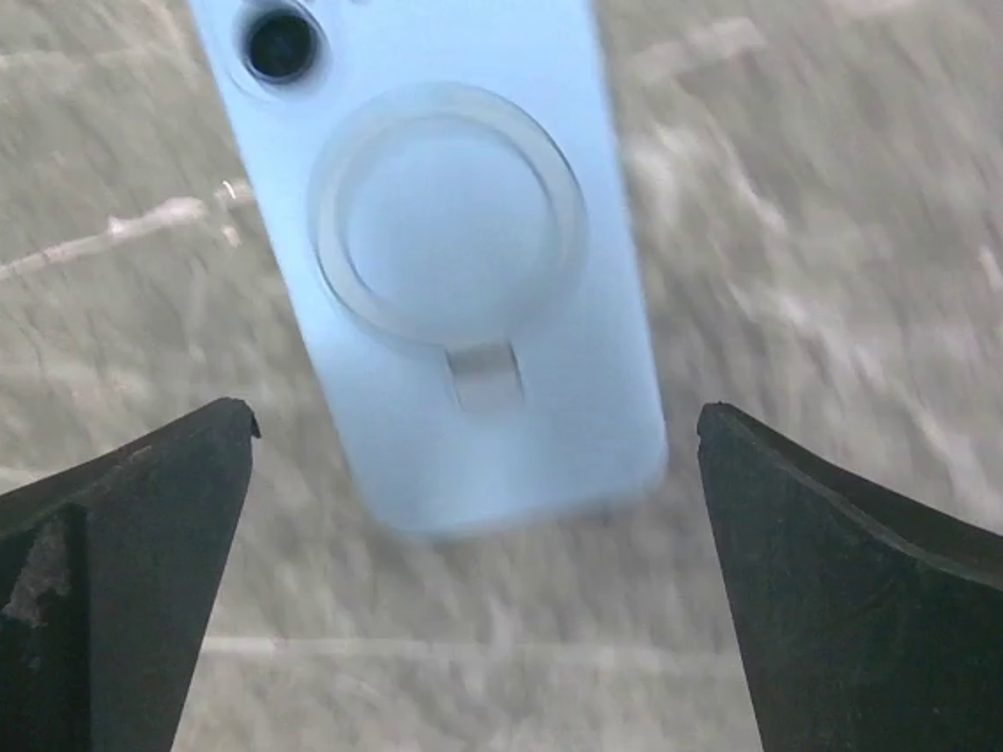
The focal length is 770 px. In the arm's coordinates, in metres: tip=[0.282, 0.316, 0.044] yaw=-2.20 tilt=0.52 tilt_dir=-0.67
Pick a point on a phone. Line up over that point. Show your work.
Phone: pixel (395, 16)
Spot straight below the gripper: (472, 367)
Offset right in the image ≈ -0.014 m
Offset up in the image ≈ 0.074 m
Image right, in the arm's axes = (cos(yaw), sin(yaw)) = (cos(-2.20), sin(-2.20)) = (-0.589, -0.808)
Image up, in the arm's axes = (-sin(yaw), cos(yaw)) = (0.808, -0.589)
Move = offset right × image right + offset up × image up = -0.014 × (-0.589, -0.808) + 0.074 × (0.808, -0.589) = (0.068, -0.032) m
New position = tip + move = (0.282, 0.316) + (0.068, -0.032) = (0.350, 0.284) m
Length of the move = √(0.068² + (-0.032)²) = 0.075 m
Lined up already (within 0.02 m)? 0.075 ≥ 0.02, so no
